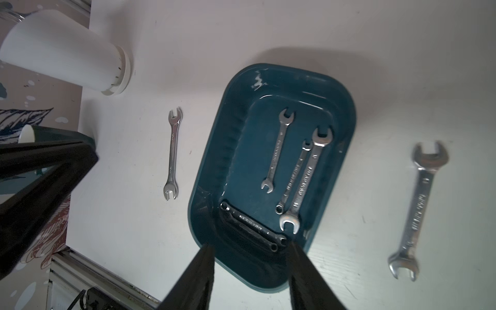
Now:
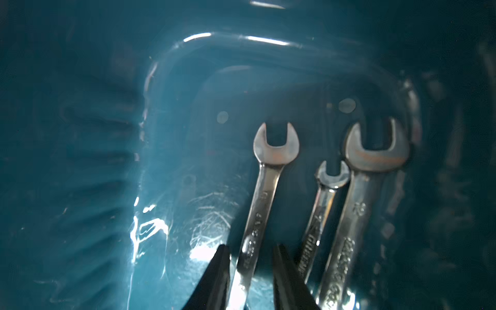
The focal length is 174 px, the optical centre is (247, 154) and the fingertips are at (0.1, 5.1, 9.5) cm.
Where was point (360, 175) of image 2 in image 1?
[316, 145]
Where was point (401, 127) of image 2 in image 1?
[330, 131]
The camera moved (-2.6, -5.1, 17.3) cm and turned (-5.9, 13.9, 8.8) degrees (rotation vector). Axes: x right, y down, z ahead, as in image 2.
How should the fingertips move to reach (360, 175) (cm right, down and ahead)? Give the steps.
Same point in image 1: (316, 145)
Lens distortion: small
Without the rotation = (316, 145) rotated by (5.9, -13.9, -8.8) degrees = (268, 121)
Shift in x = 268 - 360 = -92 px
Pixels from centre = 268 - 247 = 21 px
Depth = (focal length * move right - pixels from centre * move ahead) / shift = (174 * (-2.6) - 21 * 17.3) / (-92) = (-452.4 - 363.3) / (-92) = -815.7 / (-92) = 8.9 cm
Right of the camera = (x - centre x) * depth / focal length = (360 - 247) * 8.9 / 174 = 5.8 cm
Down from the camera = (y - centre y) * depth / focal length = (175 - 154) * 8.9 / 174 = 1.1 cm
Offset = (right, down, depth) - fingertips = (5.8, 1.1, 8.9) - (0.1, 5.1, 9.5) = (5.7, -4.0, -0.6) cm
Between the fingers? no
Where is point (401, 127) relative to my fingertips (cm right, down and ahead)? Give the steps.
Same point in image 1: (330, 131)
Lens distortion: small
Without the rotation = (330, 131) rotated by (5.9, -13.9, -8.8) degrees = (279, 106)
Shift in x = 279 - 401 = -122 px
Pixels from centre = 279 - 247 = 32 px
Depth = (focal length * move right - pixels from centre * move ahead) / shift = (174 * (-2.6) - 32 * 17.3) / (-122) = (-452.4 - 553.6) / (-122) = -1006 / (-122) = 8.2 cm
Right of the camera = (x - centre x) * depth / focal length = (401 - 247) * 8.2 / 174 = 7.3 cm
Down from the camera = (y - centre y) * depth / focal length = (127 - 154) * 8.2 / 174 = -1.3 cm
Offset = (right, down, depth) - fingertips = (7.3, -1.3, 8.2) - (0.1, 5.1, 9.5) = (7.2, -6.4, -1.3) cm
Between the fingers? no
